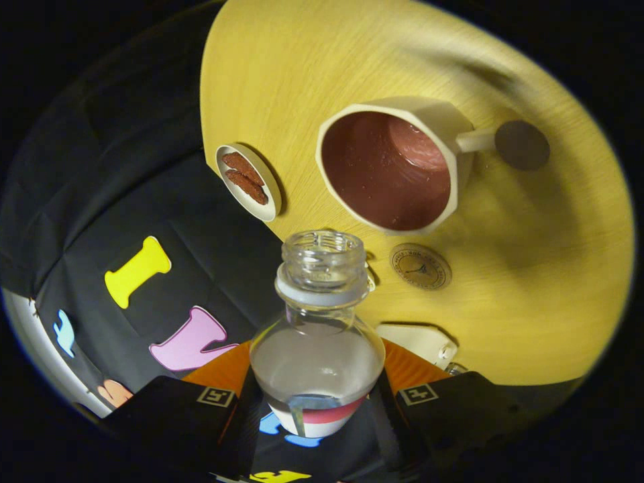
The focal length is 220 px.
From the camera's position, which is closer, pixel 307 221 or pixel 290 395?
pixel 290 395

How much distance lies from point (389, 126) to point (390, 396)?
0.206 meters

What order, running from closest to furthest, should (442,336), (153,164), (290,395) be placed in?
1. (290,395)
2. (442,336)
3. (153,164)

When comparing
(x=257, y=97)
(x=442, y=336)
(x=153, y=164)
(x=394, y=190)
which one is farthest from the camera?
(x=153, y=164)

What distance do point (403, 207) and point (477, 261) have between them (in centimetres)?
15.4

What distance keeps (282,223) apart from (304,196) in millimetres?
162

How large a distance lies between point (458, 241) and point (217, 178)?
2.744 ft

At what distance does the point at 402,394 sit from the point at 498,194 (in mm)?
195

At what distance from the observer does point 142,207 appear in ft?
2.153

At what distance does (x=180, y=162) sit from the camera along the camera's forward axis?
0.770 metres

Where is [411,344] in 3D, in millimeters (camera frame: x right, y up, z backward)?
(160, -207, -326)

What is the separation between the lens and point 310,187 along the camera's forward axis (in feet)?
1.137

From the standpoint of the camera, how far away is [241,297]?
61.4 cm

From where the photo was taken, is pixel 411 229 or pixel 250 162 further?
pixel 250 162

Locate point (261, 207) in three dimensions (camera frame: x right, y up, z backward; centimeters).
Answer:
(-13.9, 9.1, -49.2)

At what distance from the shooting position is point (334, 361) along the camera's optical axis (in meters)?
0.078

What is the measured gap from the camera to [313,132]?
250 mm

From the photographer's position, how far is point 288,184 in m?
0.382

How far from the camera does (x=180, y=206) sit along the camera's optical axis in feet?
2.266

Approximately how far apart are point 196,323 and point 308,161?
0.608 metres

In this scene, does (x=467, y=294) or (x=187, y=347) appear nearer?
(x=467, y=294)

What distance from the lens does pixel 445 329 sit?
35.5cm

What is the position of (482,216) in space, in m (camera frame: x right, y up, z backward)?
(0.159, 0.031, -0.174)
